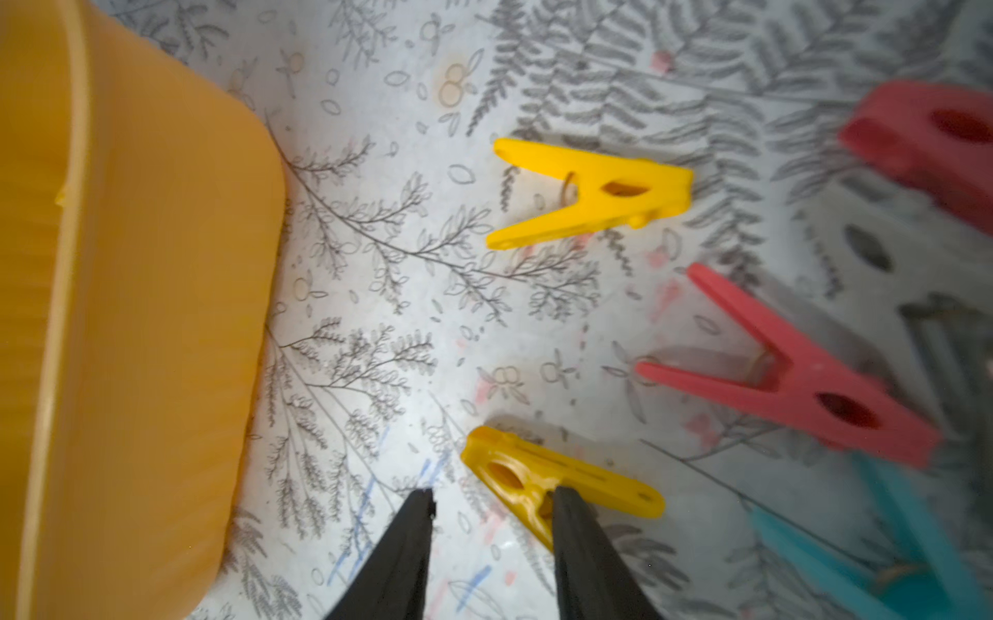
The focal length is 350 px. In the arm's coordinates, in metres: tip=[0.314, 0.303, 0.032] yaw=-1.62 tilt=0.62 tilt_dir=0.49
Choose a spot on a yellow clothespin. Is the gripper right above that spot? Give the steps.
Yellow clothespin: pixel (537, 477)
Spot straight below the gripper: (504, 492)
Error right in the picture ≈ 0.010 m
Error up in the picture ≈ 0.006 m
Picture right, in the arm's axes = (cos(yaw), sin(yaw)) = (cos(-1.62), sin(-1.62)) = (-0.049, -0.999)
Picture up, in the arm's axes = (-sin(yaw), cos(yaw)) = (0.999, -0.049)
Move = error right · picture right + error up · picture up = 0.010 · (-0.049, -0.999) + 0.006 · (0.999, -0.049) = (0.006, -0.010) m
Target = tip + move = (0.314, 0.303) + (0.006, -0.010) = (0.320, 0.293) m
Length of the move = √(0.006² + (-0.010)²) = 0.012 m
Lined up (within 0.02 m)? 0.012 < 0.02, so yes
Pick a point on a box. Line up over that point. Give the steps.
Box: pixel (134, 322)
Spot straight below the gripper: (504, 492)
Error right in the picture ≈ -0.095 m
Error up in the picture ≈ 0.047 m
Picture right, in the arm's axes = (cos(yaw), sin(yaw)) = (cos(-1.62), sin(-1.62)) = (-0.049, -0.999)
Picture up, in the arm's axes = (-sin(yaw), cos(yaw)) = (0.999, -0.049)
Move = error right · picture right + error up · picture up = -0.095 · (-0.049, -0.999) + 0.047 · (0.999, -0.049) = (0.052, 0.093) m
Target = tip + move = (0.314, 0.303) + (0.052, 0.093) = (0.366, 0.396) m
Length of the move = √(0.052² + 0.093²) = 0.107 m
Lined up to begin with (within 0.02 m)? 0.107 ≥ 0.02, so no
